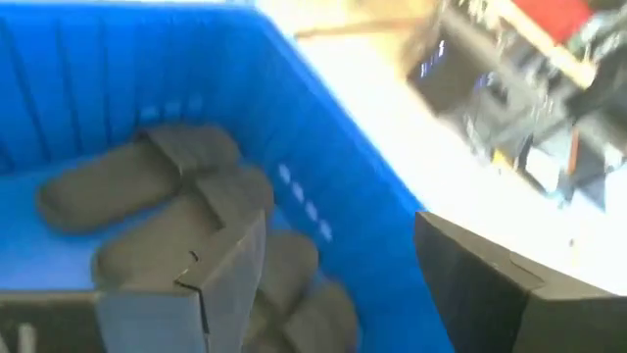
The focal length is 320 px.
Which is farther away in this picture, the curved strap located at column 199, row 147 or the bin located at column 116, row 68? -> the curved strap
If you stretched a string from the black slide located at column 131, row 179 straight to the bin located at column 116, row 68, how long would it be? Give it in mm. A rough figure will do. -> 120 millimetres
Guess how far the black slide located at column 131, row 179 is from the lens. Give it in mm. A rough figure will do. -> 353 millimetres
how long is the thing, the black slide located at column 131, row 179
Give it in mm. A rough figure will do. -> 225 millimetres
